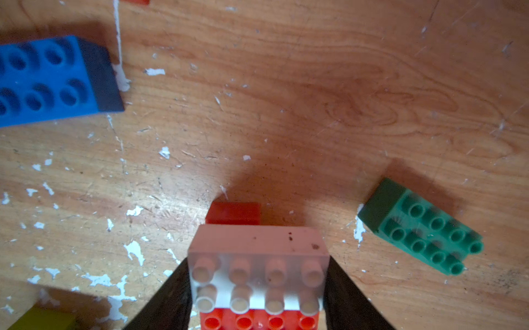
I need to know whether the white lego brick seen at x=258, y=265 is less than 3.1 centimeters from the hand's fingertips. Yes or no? yes
